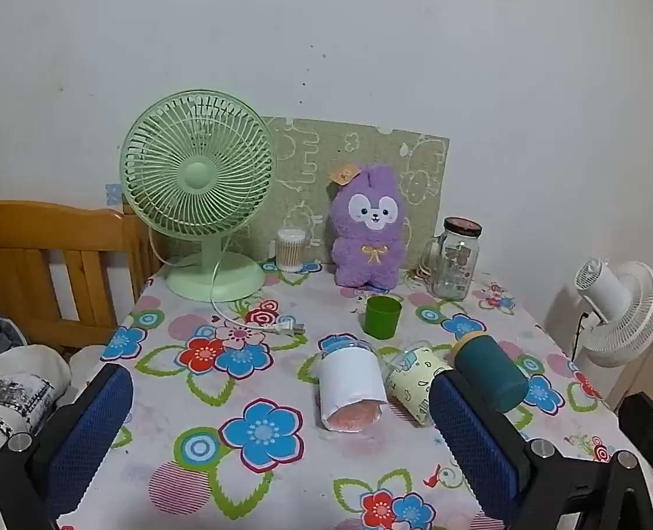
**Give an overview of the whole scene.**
A table with a colourful floral cloth stands against a pale wall, holding a green fan, a purple plush toy, a glass jar and several cups or containers. A wooden headboard or chair back is on the left and a white fan is on the right. Two dark gripper fingers with blue pads reach in from the bottom.

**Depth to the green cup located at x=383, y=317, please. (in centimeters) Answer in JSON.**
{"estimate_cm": 49.7}

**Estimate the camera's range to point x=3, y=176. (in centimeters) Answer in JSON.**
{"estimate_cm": 54.3}

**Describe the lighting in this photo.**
Soft, even indoor light

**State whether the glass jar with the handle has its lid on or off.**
Lid on

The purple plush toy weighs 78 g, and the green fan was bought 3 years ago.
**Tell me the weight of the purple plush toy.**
The purple plush toy weighs 78 g.

